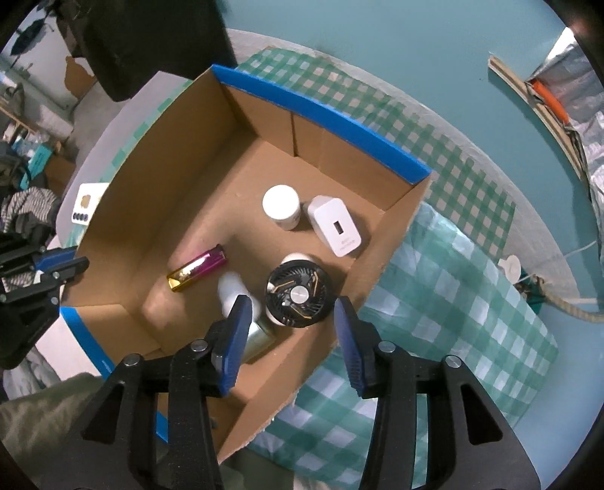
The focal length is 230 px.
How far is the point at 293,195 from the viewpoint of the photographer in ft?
0.651

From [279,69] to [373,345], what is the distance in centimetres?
91.3

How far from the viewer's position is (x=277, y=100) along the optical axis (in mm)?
173

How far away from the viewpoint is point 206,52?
73.1 cm

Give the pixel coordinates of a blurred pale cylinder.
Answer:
[234,292]

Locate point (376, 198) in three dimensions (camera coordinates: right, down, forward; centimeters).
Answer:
(8.8, -4.7, 23.0)

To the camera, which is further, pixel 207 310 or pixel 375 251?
pixel 207 310

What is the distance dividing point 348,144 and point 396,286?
0.157 m

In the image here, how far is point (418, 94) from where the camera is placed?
0.539 metres

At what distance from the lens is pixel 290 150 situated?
0.252m

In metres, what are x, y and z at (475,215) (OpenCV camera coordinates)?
(0.568, -0.088, 0.560)

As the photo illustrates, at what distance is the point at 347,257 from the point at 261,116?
0.177 meters

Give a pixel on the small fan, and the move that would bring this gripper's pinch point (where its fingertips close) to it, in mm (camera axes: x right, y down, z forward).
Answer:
(300, 295), offset (5, 5, 57)

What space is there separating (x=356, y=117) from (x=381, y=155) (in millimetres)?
576

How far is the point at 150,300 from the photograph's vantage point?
0.817 ft

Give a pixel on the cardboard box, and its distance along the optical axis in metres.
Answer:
(151, 211), 0.231 metres

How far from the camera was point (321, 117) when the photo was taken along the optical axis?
16.2 cm

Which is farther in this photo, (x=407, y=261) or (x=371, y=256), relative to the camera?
(x=407, y=261)

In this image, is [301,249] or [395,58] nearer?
[301,249]

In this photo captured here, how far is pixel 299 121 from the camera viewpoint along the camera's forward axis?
188 mm
